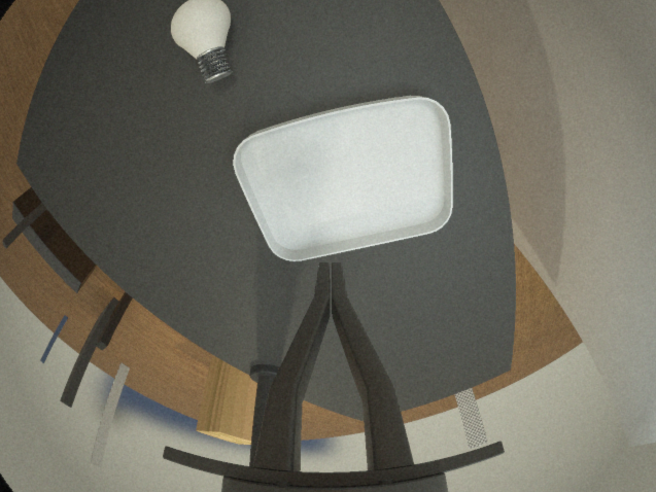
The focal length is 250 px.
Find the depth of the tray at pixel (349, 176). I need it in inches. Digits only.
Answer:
10.0
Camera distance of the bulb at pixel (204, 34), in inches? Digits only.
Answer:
5.2
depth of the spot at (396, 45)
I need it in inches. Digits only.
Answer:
6.9
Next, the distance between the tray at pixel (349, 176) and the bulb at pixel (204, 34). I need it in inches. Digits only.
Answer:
7.7
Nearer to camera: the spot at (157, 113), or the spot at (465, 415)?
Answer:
spot at (157, 113)
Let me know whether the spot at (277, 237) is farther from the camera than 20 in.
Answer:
No.
